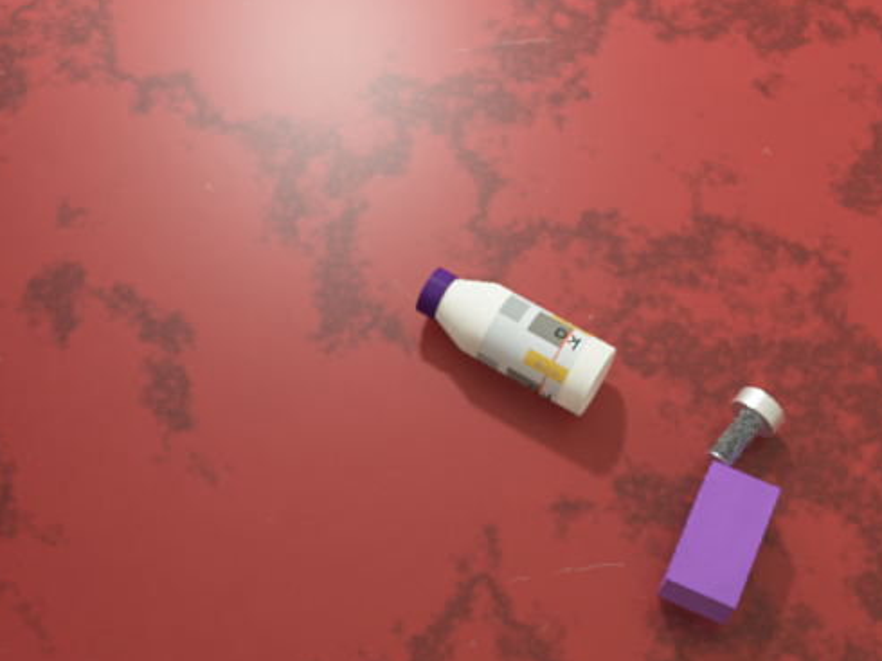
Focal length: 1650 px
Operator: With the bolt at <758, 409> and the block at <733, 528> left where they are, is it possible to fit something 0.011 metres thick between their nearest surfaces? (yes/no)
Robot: No
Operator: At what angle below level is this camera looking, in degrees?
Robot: 66
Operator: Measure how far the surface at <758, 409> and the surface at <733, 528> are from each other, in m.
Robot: 0.076
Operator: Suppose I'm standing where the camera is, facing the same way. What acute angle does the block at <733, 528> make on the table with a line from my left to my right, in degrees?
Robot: 66
